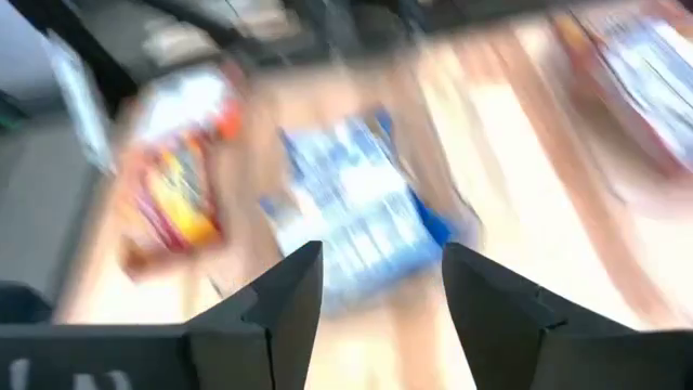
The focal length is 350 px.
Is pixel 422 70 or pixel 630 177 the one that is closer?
pixel 630 177

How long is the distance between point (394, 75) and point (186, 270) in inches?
12.40

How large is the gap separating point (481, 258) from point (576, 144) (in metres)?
0.306

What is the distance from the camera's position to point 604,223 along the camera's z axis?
28.8 cm

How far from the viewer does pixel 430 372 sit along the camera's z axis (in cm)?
25.7

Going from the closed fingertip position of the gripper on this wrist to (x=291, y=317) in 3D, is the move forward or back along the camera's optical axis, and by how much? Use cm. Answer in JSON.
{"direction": "back", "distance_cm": 3.9}

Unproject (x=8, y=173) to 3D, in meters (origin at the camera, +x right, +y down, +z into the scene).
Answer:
(-0.445, -0.032, 0.453)

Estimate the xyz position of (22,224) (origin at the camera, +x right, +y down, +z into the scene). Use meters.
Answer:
(-0.377, 0.030, 0.400)

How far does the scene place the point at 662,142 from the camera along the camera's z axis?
0.289 metres

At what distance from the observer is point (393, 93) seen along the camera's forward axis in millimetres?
408

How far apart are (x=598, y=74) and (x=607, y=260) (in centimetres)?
18.3

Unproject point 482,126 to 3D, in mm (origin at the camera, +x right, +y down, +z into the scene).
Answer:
(137, -74, 361)

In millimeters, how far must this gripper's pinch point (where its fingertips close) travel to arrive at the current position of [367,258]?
148

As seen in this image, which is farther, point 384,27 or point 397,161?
point 384,27

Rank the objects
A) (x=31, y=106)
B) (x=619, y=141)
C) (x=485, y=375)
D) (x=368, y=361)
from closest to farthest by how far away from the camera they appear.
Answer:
(x=485, y=375) → (x=368, y=361) → (x=619, y=141) → (x=31, y=106)

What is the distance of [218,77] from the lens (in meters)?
0.438

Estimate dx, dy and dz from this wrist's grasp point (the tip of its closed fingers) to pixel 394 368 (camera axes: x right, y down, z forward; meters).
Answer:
(0.023, 0.109, 0.154)

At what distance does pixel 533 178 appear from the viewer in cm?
32.2

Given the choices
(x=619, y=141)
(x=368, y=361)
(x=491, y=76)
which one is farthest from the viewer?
(x=491, y=76)

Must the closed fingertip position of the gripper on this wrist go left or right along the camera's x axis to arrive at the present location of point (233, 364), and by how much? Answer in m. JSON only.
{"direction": "left", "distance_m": 0.025}

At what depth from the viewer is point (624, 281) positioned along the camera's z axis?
263 millimetres

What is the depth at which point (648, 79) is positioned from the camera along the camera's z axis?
0.291 meters

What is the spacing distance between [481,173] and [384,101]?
0.141m

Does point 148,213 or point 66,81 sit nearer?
point 148,213

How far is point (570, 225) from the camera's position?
29.3cm

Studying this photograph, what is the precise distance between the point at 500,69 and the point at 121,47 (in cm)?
48.6

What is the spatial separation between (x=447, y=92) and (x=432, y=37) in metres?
0.100
